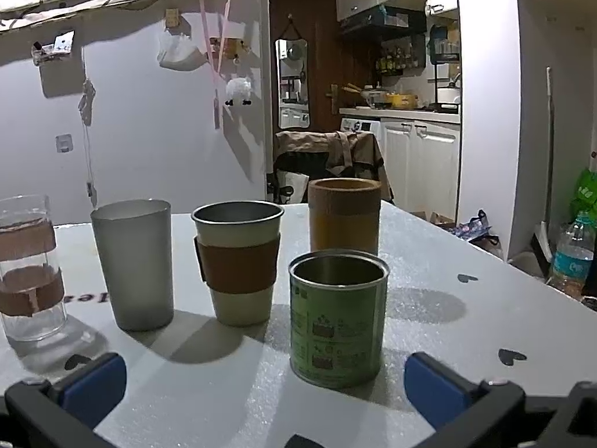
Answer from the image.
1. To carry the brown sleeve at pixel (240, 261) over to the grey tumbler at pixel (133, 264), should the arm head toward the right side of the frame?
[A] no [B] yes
A
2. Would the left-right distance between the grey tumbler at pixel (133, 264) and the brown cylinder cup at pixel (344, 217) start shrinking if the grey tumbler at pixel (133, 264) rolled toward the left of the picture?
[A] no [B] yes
A
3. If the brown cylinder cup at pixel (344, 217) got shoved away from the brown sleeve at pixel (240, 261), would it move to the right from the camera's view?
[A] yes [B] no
A
